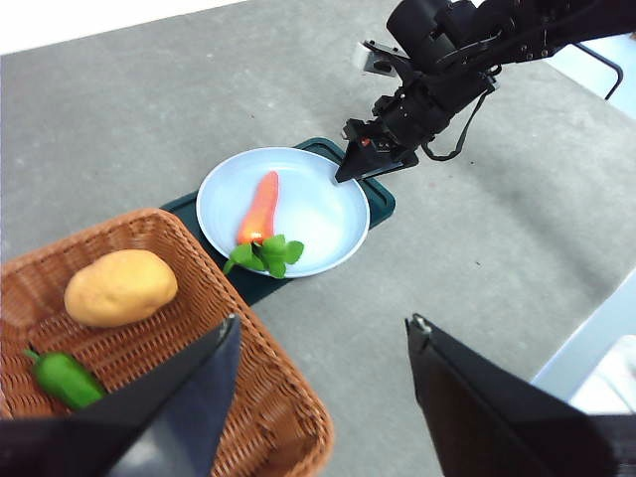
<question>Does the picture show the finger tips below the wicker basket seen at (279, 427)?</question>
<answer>No.</answer>
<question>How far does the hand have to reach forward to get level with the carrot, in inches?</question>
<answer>13.5 inches.</answer>
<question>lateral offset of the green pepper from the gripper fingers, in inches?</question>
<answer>Left 8.2 inches.</answer>
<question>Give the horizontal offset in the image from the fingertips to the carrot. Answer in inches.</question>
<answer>Left 2.9 inches.</answer>
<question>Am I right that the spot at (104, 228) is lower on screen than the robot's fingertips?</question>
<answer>No.</answer>
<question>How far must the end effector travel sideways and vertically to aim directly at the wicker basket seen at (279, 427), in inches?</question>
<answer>Left 1.5 inches, down 8.5 inches.</answer>
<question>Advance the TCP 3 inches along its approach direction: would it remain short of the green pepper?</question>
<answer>Yes.</answer>
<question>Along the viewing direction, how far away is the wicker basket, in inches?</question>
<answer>15.2 inches.</answer>
